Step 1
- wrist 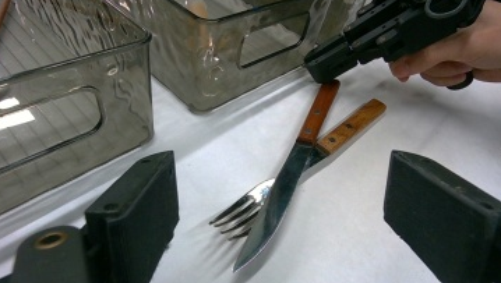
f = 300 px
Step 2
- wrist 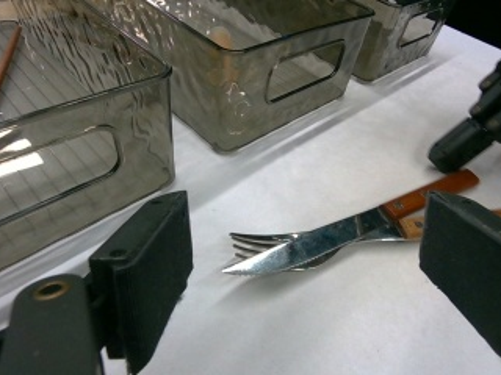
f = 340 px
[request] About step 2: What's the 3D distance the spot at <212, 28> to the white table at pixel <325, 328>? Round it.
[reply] 33 centimeters
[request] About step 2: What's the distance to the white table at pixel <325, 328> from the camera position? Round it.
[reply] 16 centimeters
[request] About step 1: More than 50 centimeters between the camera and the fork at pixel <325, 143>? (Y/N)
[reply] N
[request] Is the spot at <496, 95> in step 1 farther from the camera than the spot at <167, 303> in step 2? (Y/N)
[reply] Y
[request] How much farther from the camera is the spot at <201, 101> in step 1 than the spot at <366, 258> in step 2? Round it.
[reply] 3 centimeters
